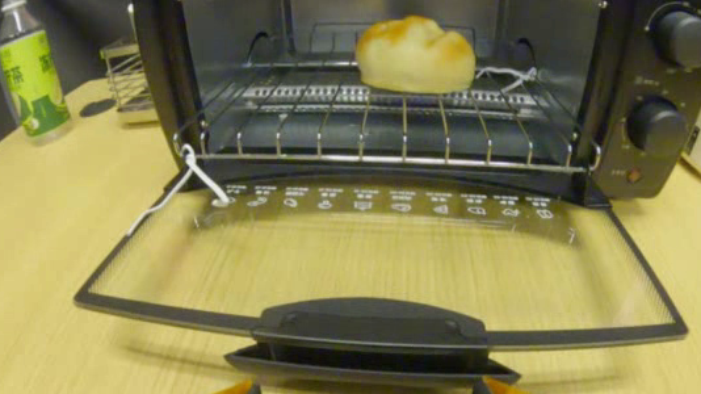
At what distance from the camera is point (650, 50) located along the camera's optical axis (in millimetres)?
174

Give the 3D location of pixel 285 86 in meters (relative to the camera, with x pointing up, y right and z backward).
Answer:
(0.110, -0.056, -0.350)

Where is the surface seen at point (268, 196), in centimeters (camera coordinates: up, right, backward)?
(0.1, -5.5, -28.1)

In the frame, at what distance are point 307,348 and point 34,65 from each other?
1.448ft

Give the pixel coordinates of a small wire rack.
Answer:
(127, 80)

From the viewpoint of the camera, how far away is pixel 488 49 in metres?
0.400

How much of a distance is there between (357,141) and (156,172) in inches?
6.76

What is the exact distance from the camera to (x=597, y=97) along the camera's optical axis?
20.6cm

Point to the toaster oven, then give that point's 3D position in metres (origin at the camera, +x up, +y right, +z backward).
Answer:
(668, 79), at (0.083, 0.180, -0.181)

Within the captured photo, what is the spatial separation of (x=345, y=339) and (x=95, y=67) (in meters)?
0.728

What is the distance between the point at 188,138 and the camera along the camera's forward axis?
263 mm

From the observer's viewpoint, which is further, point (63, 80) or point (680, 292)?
point (63, 80)

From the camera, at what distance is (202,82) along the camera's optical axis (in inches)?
10.27

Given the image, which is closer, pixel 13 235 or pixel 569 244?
pixel 569 244

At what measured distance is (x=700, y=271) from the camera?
0.200 metres

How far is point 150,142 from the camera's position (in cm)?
37.0

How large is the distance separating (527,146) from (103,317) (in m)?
0.282

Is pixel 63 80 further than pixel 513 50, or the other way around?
pixel 63 80

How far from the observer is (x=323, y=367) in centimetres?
13.9
